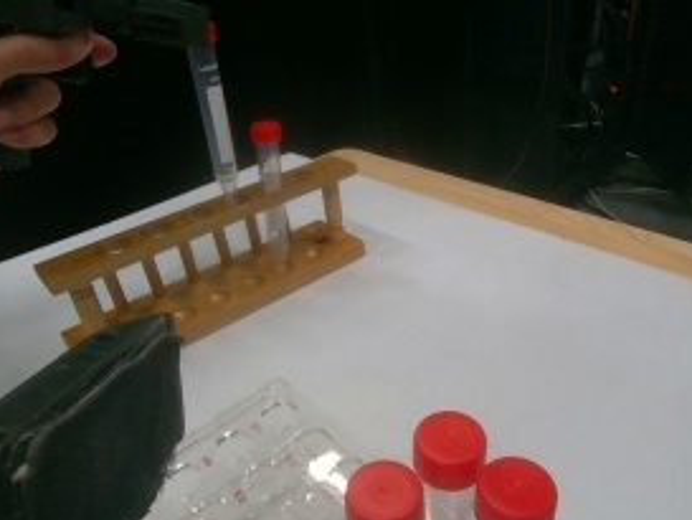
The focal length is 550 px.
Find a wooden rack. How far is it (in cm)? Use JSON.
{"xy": [224, 290], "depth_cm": 43.7}
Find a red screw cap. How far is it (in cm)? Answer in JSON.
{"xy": [518, 488], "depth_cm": 14.2}
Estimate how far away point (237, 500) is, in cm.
21.0
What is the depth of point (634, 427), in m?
0.32
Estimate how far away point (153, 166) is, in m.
1.23
